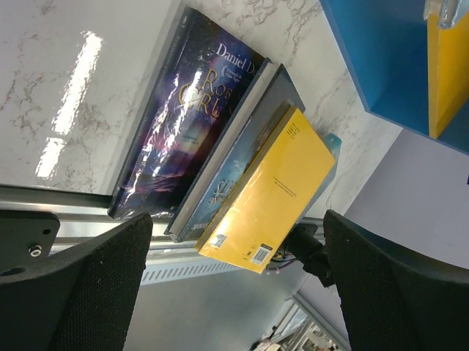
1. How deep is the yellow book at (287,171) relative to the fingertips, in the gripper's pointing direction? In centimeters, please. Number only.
17.2
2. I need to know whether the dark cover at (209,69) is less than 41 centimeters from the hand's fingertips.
Yes.
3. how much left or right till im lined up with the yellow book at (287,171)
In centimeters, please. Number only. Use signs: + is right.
+6.8
